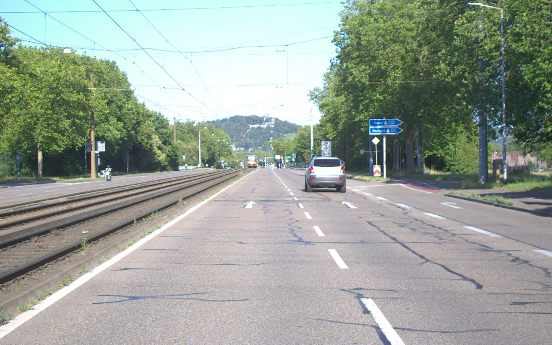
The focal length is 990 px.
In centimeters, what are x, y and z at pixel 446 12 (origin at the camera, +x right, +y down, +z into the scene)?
(1076, -970, 6162)

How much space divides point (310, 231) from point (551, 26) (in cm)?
2299

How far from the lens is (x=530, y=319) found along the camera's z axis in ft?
31.1

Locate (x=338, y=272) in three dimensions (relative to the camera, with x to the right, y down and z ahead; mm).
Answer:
(869, 1390, 13326)

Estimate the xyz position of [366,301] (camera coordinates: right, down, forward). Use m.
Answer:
(0.98, 1.41, 10.53)

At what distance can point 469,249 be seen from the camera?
55.2 feet

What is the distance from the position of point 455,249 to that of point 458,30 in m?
46.3

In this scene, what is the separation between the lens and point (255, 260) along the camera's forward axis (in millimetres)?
15010

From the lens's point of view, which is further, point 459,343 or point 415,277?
point 415,277

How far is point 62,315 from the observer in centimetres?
958

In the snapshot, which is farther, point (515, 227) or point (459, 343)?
point (515, 227)

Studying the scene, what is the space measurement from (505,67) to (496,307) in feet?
143

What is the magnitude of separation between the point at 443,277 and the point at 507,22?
3903cm

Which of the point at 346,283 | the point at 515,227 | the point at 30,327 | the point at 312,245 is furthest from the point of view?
the point at 515,227

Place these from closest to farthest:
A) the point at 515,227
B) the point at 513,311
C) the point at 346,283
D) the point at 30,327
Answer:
the point at 30,327, the point at 513,311, the point at 346,283, the point at 515,227

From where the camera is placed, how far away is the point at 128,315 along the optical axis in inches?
376

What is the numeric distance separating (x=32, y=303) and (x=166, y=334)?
6.90ft

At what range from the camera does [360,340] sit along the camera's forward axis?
8.31 metres

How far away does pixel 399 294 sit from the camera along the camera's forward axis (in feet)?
36.7

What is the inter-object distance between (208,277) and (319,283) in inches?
59.9

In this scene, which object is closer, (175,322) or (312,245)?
(175,322)

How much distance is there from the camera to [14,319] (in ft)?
30.3

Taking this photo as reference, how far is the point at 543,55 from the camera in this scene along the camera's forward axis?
4115 cm
